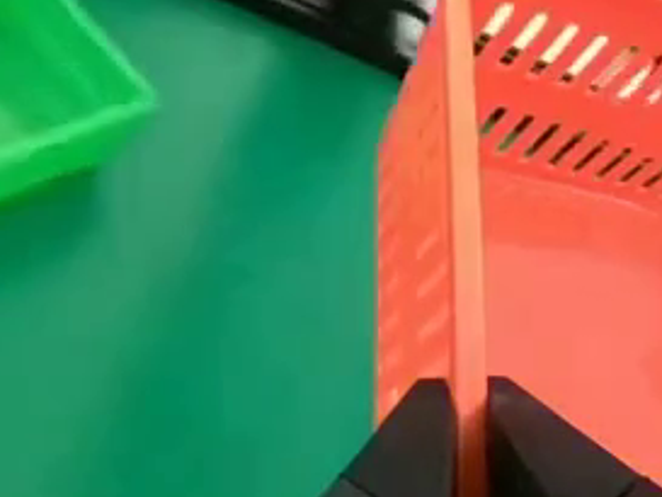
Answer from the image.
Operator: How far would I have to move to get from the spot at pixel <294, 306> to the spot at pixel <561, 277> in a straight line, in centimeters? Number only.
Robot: 24.6
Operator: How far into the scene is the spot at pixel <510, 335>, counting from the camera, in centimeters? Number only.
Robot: 17.3
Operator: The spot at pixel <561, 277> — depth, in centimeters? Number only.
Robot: 18.5
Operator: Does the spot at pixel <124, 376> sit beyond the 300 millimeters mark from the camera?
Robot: yes
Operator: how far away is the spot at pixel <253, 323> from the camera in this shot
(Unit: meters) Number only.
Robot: 0.403
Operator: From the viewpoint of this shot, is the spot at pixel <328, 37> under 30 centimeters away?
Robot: no
